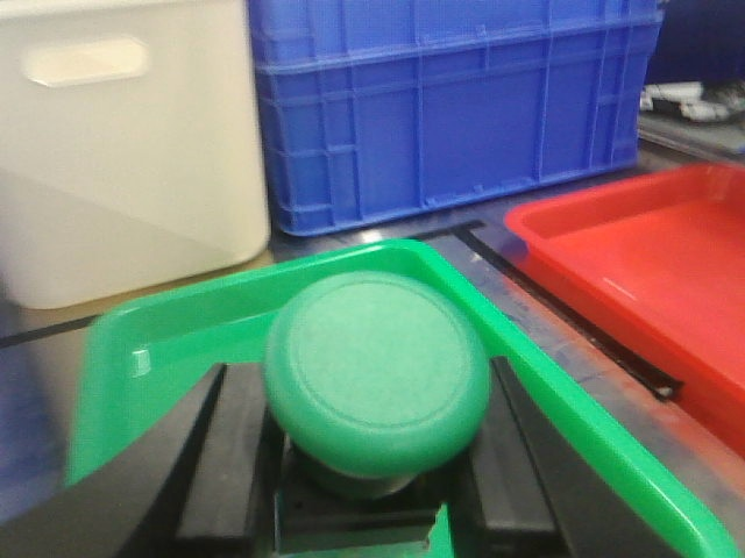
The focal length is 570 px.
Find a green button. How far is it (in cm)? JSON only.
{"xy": [376, 366], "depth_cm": 9.0}
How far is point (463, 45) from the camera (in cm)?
52.8
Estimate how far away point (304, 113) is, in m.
0.507
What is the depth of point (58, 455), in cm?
34.4
